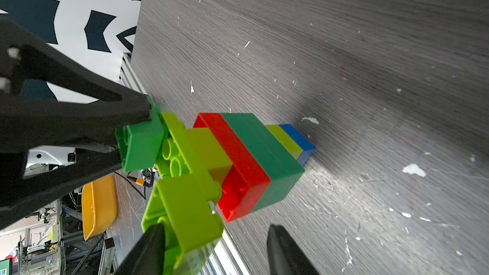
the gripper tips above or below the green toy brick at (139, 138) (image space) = below
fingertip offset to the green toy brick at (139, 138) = left 1.8 in / up 0.8 in / forward 1.6 in
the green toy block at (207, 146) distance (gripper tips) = 1.9 in
